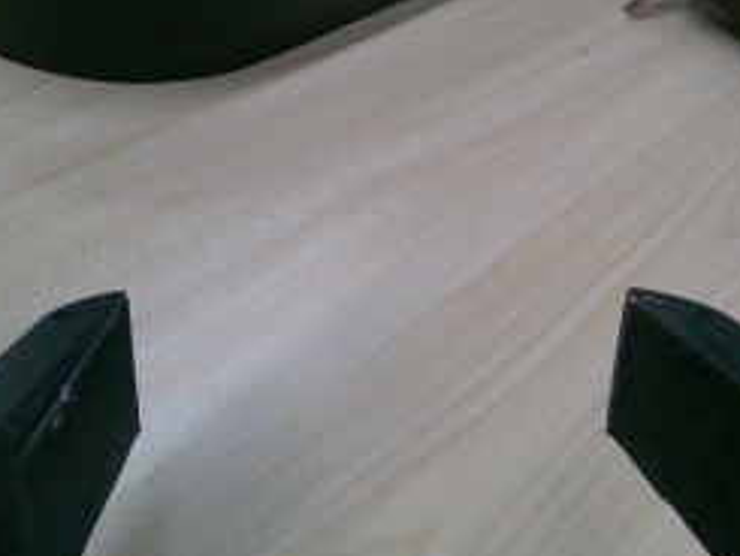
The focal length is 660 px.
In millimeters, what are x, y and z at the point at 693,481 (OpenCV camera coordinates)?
(39, 25, 83)

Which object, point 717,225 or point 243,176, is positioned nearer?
point 243,176

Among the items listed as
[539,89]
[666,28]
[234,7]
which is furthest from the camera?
[666,28]

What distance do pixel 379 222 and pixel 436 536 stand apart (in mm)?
80

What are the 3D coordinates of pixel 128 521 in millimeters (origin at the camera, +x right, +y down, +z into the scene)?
(-48, 48, 124)

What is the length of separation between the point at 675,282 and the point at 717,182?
4.9cm

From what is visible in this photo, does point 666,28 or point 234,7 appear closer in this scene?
point 234,7

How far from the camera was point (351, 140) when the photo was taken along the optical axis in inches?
7.47

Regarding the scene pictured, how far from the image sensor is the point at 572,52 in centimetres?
23.9

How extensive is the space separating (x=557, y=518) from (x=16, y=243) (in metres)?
0.138

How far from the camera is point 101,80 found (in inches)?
6.88

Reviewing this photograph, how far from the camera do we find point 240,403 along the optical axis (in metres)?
0.142

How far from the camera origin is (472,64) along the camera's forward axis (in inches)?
8.72

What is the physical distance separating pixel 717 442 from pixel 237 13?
151 mm

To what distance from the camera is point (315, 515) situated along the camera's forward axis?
0.135 m

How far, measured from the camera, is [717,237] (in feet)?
0.688

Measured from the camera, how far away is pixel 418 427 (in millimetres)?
151

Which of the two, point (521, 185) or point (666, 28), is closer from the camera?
point (521, 185)

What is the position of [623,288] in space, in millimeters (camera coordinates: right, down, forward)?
(70, 3, 189)

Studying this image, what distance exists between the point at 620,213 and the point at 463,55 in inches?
2.85

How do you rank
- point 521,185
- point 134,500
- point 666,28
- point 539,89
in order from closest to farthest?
point 134,500 → point 521,185 → point 539,89 → point 666,28

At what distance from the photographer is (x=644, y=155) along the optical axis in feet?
0.723

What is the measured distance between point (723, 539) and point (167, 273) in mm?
120
